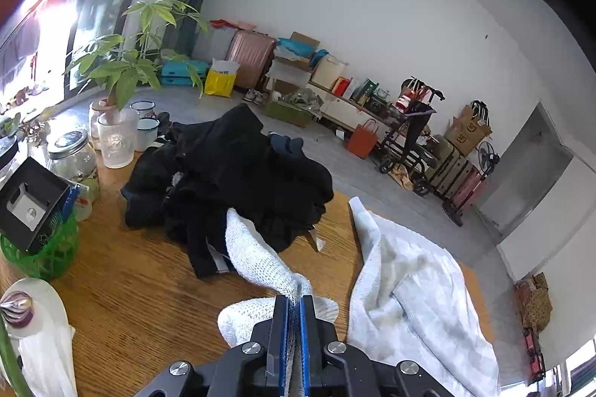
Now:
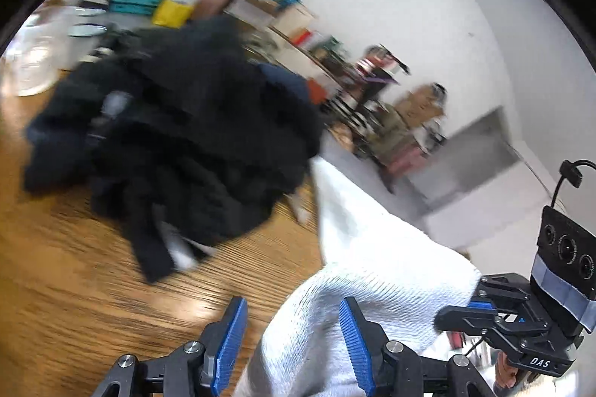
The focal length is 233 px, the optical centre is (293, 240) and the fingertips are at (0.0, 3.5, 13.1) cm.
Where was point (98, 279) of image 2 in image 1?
[168, 272]
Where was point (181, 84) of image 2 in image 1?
[208, 168]
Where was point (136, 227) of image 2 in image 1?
[193, 248]
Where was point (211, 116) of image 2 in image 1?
[233, 184]
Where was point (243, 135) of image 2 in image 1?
[259, 192]
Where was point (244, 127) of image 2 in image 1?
[259, 187]
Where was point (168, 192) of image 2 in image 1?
[212, 229]
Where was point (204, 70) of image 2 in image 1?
[223, 156]
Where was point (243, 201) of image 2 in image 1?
[267, 234]
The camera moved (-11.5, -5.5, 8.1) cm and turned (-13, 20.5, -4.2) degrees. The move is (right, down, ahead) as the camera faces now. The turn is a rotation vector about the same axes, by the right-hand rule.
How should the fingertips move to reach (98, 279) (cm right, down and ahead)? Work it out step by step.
Same point in image 1: (168, 272)
Lens distortion: too large to triangulate
Depth by eye ≈ 12.6 cm
Right of the camera ≈ -14.6 cm
Down from the camera ≈ 2.9 cm
From the fingertips = (right, down, depth) − fingertips = (-14.6, 2.9, 12.6) − (0.0, 3.5, 13.1) = (-14.6, -0.6, -0.5) cm
Between the fingers? no
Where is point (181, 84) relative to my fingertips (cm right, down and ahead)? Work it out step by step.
Same point in image 1: (208, 168)
Lens distortion: too large to triangulate
Depth by eye ≈ 13.3 cm
Right of the camera ≈ -8.7 cm
Down from the camera ≈ -11.9 cm
From the fingertips = (right, down, depth) − fingertips = (-8.7, -11.9, 13.3) − (0.0, 3.5, 13.1) = (-8.7, -15.4, 0.2) cm
Between the fingers? no
